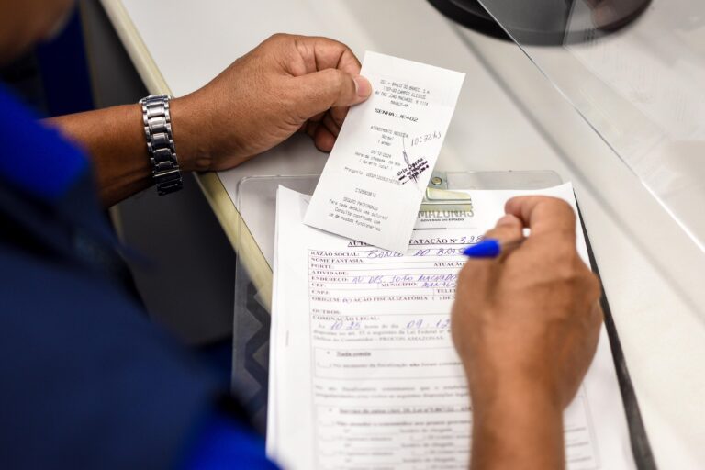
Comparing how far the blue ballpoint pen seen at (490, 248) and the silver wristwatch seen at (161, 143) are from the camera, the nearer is the blue ballpoint pen.
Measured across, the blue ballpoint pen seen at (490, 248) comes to 1cm.
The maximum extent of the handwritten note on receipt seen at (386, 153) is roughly 13cm.
